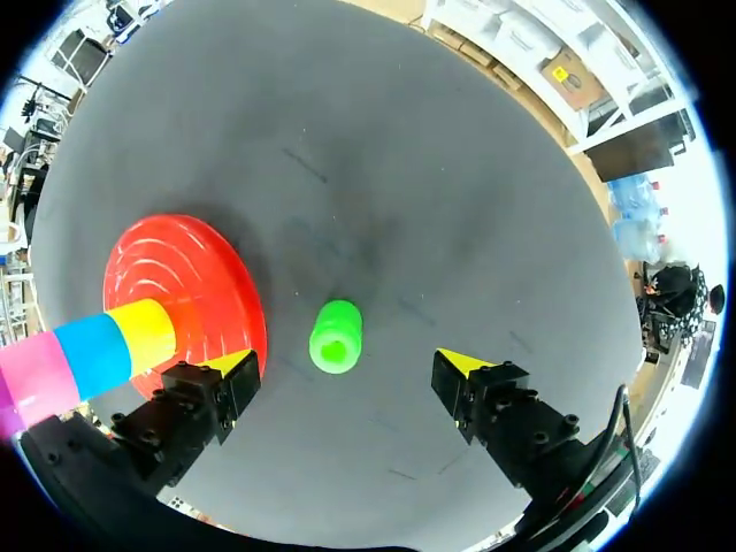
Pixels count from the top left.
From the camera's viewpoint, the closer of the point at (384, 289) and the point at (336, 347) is the point at (336, 347).
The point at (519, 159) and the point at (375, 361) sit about 193 millimeters from each other.
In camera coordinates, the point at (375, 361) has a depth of 157 millimeters.
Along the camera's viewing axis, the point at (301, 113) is 147 millimeters out.
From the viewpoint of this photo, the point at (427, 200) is 151 millimeters away.
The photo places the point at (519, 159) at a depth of 149 millimeters.
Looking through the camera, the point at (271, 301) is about 155 millimeters away.
